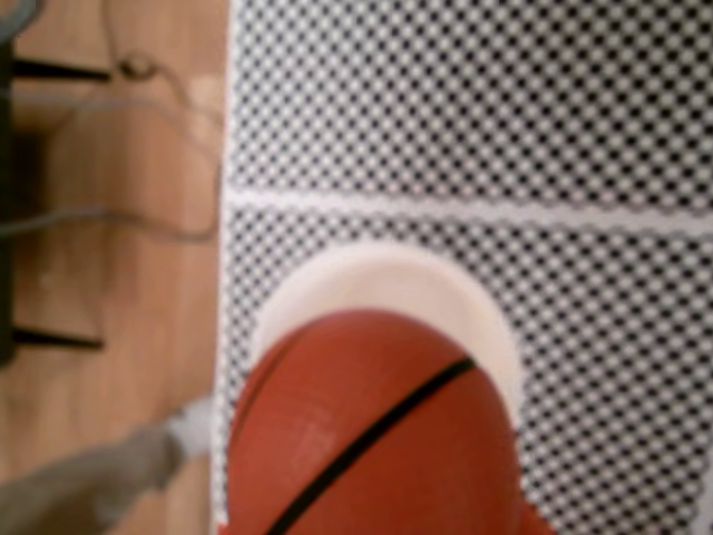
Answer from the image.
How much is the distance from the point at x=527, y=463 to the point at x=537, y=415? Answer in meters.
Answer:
Close to 0.03 m.
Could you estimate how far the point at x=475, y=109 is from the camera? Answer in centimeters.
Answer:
About 20 cm from the camera.
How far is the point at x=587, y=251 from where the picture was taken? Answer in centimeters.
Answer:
Somewhere near 20 cm.
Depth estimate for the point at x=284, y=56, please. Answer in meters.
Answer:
Somewhere near 0.22 m.
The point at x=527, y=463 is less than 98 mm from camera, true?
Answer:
no
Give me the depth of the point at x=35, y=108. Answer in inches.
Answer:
40 in.
